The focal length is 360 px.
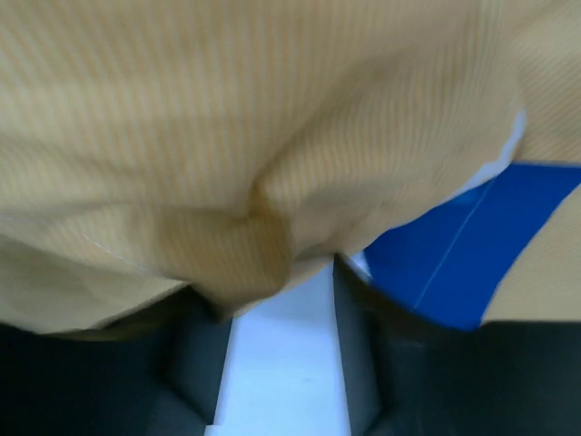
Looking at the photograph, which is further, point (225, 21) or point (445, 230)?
point (445, 230)

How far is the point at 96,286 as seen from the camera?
0.153 m

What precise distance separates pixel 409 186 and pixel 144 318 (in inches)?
3.69

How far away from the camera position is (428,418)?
5.1 cm

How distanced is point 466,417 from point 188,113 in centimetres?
8.1

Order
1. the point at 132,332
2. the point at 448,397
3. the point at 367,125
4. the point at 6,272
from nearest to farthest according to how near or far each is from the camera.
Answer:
the point at 448,397
the point at 132,332
the point at 367,125
the point at 6,272

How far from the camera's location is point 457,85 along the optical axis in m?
0.107

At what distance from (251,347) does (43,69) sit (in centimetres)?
17.3

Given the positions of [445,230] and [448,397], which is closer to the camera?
[448,397]

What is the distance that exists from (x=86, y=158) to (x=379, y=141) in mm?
79

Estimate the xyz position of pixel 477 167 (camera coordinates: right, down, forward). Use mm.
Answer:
(67, -18, 134)

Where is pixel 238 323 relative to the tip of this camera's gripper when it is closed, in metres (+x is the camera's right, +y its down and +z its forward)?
(-0.028, 0.043, 0.053)

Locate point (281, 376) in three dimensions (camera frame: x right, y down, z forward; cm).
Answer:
(-1.0, 9.7, 21.5)

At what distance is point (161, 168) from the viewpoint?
9.1 cm

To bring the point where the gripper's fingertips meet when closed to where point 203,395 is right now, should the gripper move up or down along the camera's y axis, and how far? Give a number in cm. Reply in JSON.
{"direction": "down", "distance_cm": 3.1}

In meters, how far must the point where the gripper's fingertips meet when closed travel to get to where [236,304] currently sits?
0.038

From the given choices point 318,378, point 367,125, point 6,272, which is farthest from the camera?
point 318,378

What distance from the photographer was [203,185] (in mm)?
96

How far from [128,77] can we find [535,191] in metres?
0.173

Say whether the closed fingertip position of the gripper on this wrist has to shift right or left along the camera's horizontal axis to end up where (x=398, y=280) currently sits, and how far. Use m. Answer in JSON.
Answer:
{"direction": "right", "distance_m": 0.057}

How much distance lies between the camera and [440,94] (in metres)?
0.107

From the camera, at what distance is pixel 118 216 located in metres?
0.099

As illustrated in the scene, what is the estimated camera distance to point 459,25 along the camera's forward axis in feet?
0.324

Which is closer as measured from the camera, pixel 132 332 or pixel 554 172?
pixel 132 332

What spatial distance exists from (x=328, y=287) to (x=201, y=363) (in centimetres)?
11.0

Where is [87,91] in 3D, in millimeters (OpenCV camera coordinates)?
(-47, -28, 79)

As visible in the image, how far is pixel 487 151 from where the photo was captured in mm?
132
